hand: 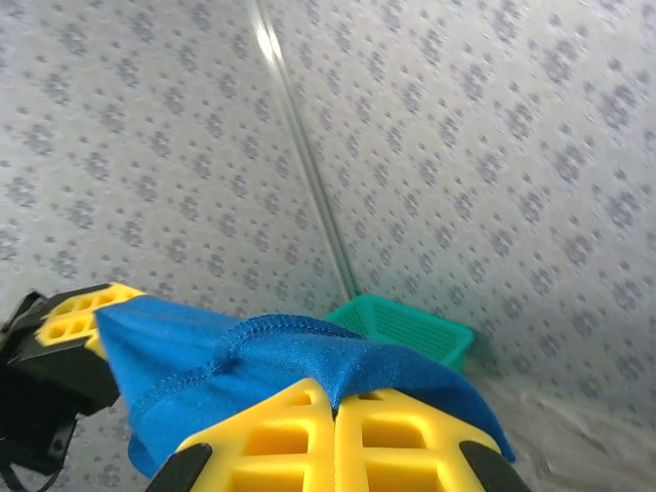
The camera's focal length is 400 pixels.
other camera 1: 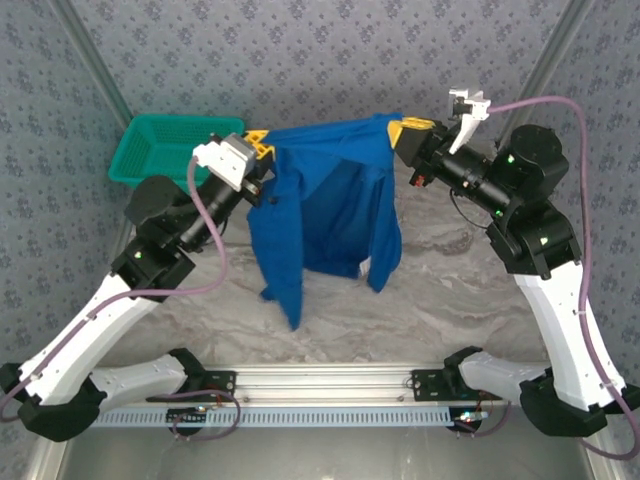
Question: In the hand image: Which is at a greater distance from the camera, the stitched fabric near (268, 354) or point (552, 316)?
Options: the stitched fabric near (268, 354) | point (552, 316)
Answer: point (552, 316)

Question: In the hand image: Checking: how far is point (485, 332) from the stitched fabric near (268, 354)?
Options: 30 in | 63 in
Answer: 30 in

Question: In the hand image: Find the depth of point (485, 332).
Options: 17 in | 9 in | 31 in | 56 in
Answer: 31 in

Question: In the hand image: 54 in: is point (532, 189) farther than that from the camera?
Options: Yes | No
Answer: No

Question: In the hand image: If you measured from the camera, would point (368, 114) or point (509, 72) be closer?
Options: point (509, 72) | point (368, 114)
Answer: point (509, 72)

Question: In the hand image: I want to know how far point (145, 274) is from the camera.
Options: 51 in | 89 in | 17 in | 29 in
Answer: 29 in

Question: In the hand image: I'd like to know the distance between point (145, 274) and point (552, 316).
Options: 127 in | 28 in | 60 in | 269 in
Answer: 28 in

